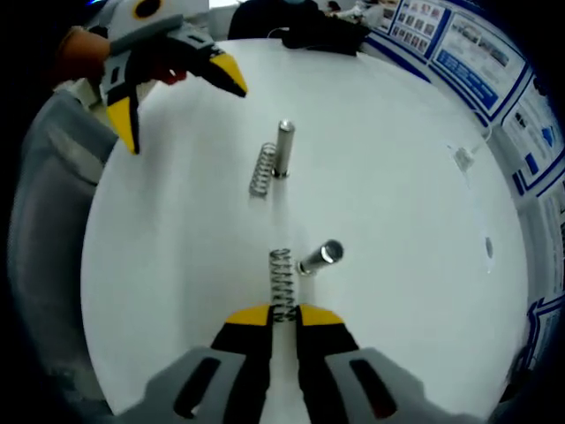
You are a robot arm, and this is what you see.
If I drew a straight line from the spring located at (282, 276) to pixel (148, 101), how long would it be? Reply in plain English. Roughly 348 mm in a straight line.
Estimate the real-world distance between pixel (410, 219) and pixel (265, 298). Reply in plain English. The distance is about 163 mm.
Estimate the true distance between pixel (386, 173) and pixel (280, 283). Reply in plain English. Close to 162 mm.
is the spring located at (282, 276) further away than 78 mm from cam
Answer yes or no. yes
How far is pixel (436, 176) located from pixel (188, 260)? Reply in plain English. ~320 mm
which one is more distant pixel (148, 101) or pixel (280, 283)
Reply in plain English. Pixel (148, 101) is further.
